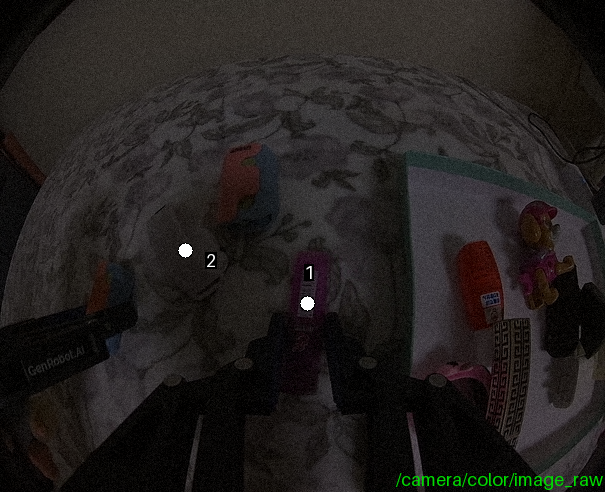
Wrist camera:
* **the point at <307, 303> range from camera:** 12.1 centimeters
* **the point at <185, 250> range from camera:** 10.9 centimeters
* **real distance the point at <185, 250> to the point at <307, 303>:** 6.9 centimeters
